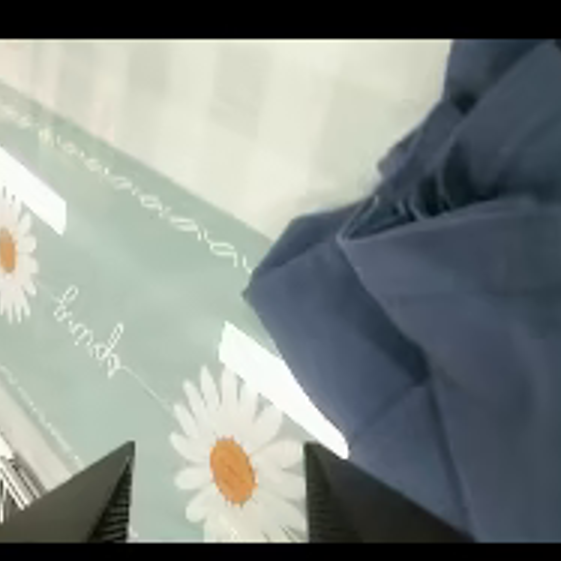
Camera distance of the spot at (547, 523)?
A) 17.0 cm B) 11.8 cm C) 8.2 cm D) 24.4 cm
D
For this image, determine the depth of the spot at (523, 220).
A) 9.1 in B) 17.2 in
A
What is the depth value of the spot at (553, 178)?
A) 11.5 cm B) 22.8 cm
B
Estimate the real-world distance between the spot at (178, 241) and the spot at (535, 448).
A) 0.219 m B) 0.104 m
A
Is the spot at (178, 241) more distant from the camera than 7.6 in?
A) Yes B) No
A
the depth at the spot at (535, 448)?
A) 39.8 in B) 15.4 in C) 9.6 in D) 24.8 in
C
